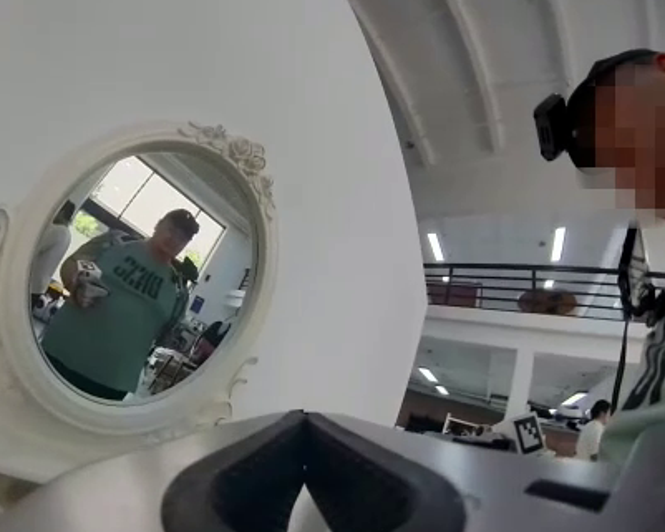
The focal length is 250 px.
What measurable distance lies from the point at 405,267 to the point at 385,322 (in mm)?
399

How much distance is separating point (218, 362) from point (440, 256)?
21.801 feet

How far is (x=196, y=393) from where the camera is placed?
455 millimetres

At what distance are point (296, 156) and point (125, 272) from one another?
554 millimetres

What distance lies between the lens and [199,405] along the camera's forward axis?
457 mm

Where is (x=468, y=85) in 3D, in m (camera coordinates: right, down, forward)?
(2.565, -3.364, 3.940)

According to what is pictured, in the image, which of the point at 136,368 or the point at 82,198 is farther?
the point at 136,368

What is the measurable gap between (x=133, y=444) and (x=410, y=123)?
586.5 cm

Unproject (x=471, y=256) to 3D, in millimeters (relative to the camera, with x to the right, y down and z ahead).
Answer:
(3469, -292, 5940)

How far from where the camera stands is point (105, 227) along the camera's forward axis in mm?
354

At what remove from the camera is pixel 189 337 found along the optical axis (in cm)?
48.5

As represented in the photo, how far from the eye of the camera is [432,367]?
5.102 meters

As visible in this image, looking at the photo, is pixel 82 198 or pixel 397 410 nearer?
pixel 82 198

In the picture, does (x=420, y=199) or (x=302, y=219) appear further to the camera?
(x=420, y=199)

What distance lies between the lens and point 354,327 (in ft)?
3.256

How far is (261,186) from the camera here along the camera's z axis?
59.5 centimetres

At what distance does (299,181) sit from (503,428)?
2.450ft

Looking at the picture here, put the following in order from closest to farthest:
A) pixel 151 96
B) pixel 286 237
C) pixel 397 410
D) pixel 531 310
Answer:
pixel 151 96
pixel 286 237
pixel 397 410
pixel 531 310

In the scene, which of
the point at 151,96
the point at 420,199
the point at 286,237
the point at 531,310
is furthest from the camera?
the point at 420,199

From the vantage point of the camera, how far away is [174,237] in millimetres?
468

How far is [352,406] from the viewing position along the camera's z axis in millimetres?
1016

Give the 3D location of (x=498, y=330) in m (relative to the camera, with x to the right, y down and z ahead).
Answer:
(2.224, 0.809, 2.994)

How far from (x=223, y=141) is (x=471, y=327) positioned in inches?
143.45
